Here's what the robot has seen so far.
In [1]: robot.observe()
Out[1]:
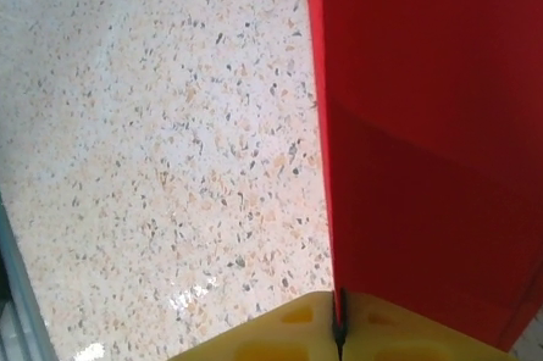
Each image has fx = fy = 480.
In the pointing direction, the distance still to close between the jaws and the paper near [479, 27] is 1.4 inches.
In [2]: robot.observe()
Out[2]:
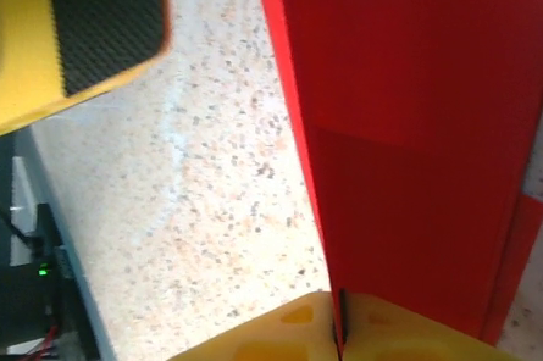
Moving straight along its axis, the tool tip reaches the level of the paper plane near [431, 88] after 0.8 inches.
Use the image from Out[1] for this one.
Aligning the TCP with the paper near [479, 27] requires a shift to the right.
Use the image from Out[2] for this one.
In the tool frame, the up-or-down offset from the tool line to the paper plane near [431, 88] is 1.6 inches up.
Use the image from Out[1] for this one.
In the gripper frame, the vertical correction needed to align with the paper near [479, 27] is 1.9 inches up.
